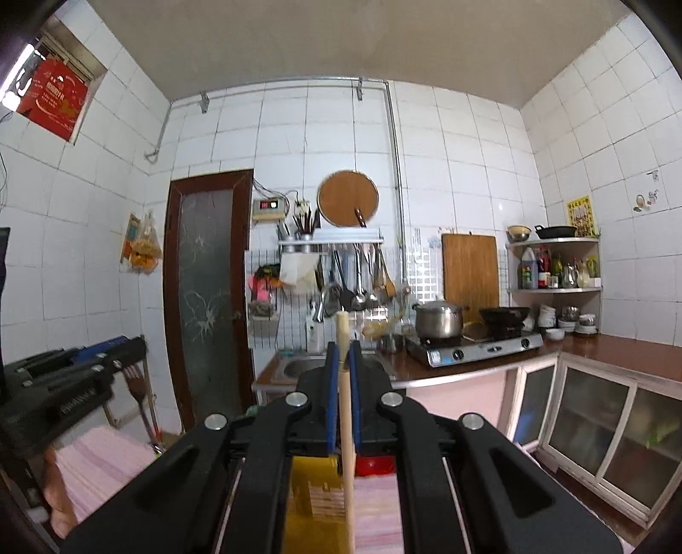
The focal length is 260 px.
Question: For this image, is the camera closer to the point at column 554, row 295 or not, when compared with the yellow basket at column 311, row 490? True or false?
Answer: False

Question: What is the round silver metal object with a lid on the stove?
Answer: It is a cooking pot.

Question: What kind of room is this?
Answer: It is a kitchen with white tiled walls.

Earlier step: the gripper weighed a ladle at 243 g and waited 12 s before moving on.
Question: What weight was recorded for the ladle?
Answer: 243 g

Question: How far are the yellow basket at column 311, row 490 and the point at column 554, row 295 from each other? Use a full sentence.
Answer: The actual distance between the yellow basket at column 311, row 490 and the point at column 554, row 295 is close to 2.08m.

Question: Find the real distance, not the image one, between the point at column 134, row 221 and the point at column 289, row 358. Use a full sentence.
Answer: The point at column 289, row 358 lies at a distance from the point at column 134, row 221 of about 1.42m.

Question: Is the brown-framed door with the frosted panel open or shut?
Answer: The door is shut.

